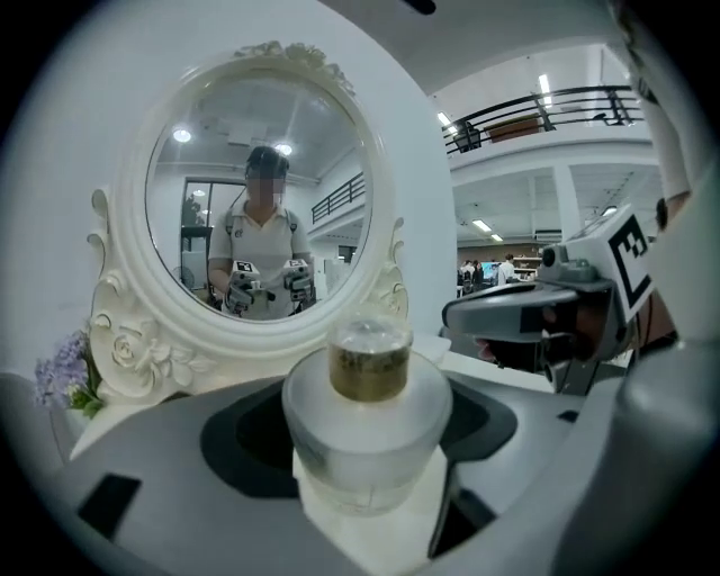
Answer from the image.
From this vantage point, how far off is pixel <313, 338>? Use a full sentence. The depth of pixel <313, 338> is 11.4 inches.
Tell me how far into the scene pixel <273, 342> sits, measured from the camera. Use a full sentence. Seen from the camera, pixel <273, 342> lies at a depth of 9.7 inches.
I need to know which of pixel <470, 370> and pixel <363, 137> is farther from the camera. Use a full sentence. Depth comparison of pixel <470, 370> and pixel <363, 137>: the farther is pixel <470, 370>.
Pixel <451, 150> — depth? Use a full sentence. Pixel <451, 150> sits 97.9 inches from the camera.
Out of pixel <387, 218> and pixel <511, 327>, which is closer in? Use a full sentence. From the camera's viewpoint, the closer of pixel <387, 218> and pixel <511, 327> is pixel <511, 327>.
